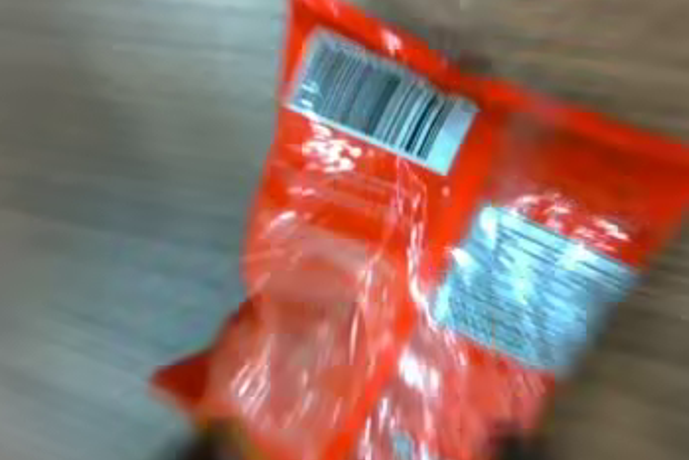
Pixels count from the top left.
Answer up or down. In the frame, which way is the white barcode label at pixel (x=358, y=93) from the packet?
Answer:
up
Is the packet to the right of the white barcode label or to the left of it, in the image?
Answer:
right
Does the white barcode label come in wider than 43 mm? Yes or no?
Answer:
No.
